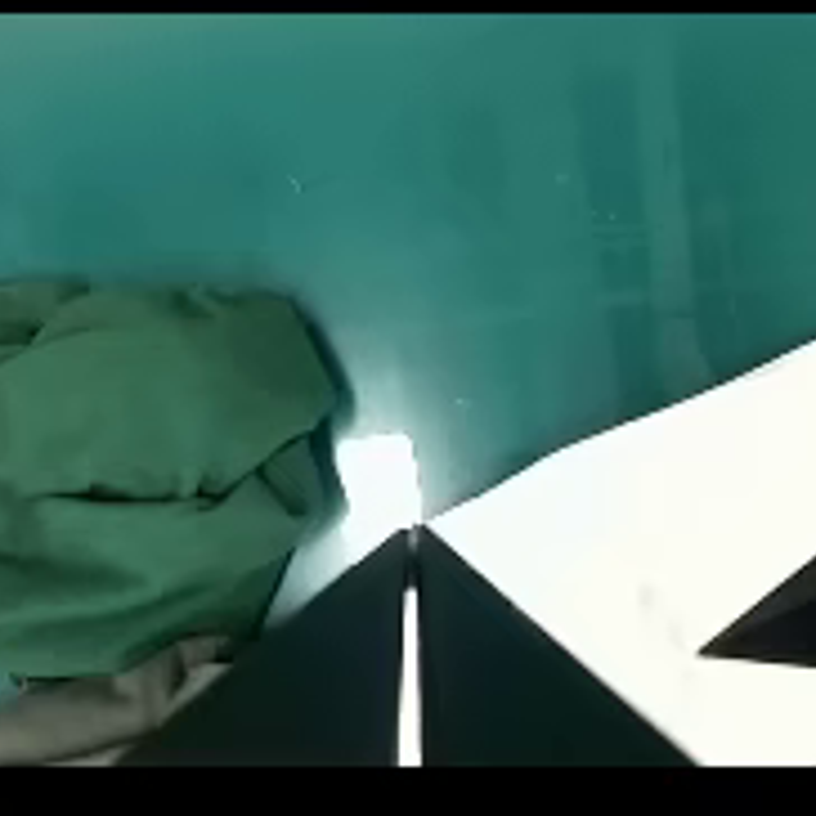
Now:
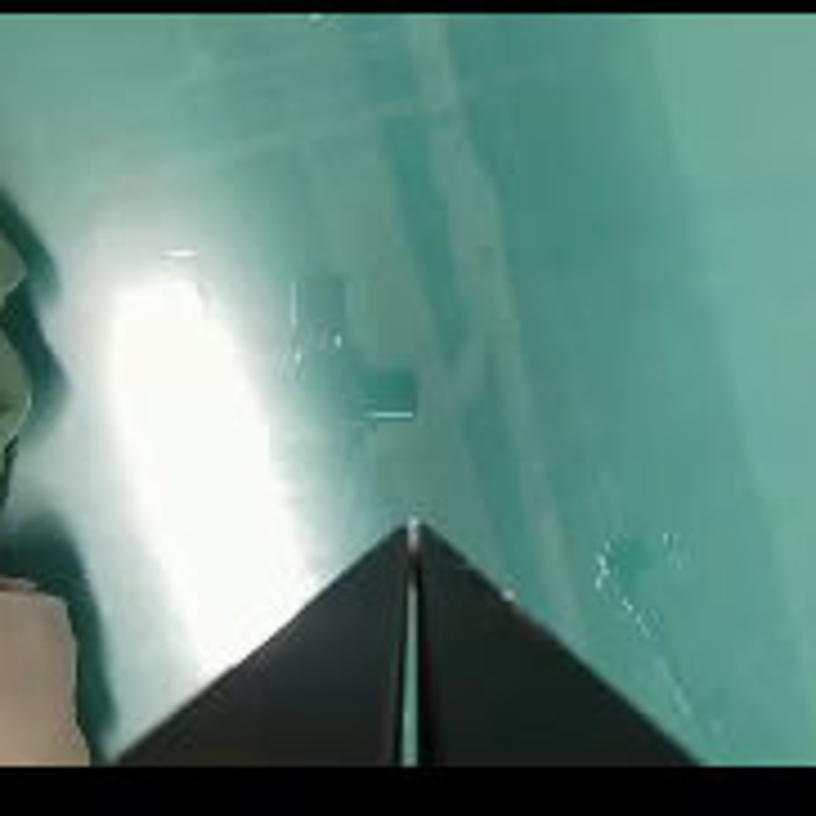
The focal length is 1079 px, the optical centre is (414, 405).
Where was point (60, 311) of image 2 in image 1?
[349, 439]
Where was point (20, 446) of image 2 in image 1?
[299, 545]
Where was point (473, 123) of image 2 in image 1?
[736, 324]
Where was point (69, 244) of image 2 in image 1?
[371, 383]
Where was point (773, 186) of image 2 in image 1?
out of view
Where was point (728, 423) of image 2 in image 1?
out of view
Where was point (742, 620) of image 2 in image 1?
out of view
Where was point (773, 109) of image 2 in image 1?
out of view
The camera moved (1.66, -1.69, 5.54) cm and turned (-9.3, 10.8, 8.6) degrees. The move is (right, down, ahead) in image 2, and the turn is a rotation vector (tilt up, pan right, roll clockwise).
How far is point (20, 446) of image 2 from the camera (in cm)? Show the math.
Match in image 1: (299, 545)
Lens distortion: small
Corrected for the turn = (299, 545) rotated by (9.3, -10.8, -8.6) degrees = (99, 403)
Parallax in x = 99 − 20 = 79 px
Pixels from centre = 99 − 414 = -315 px
Depth = (focal length × move right − pixels from centre × move ahead) ÷ parallax = (1079 × 1.66 − (-315) × 5.54) ÷ 79 = (1791.14 − (-1745.1)) ÷ 79 = 3536.24 ÷ 79 = 44.8 cm
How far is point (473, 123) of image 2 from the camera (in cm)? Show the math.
Match in image 1: (736, 324)
Lens distortion: small
Corrected for the turn = (736, 324) rotated by (9.3, -10.8, -8.6) degrees = (502, 118)
Parallax in x = 502 − 473 = 29 px
Pixels from centre = 502 − 414 = 88 px
Depth = (focal length × move right − pixels from centre × move ahead) ÷ parallax = (1079 × 1.66 − 88 × 5.54) ÷ 29 = (1791.14 − 487.52) ÷ 29 = 1303.62 ÷ 29 = 45.0 cm
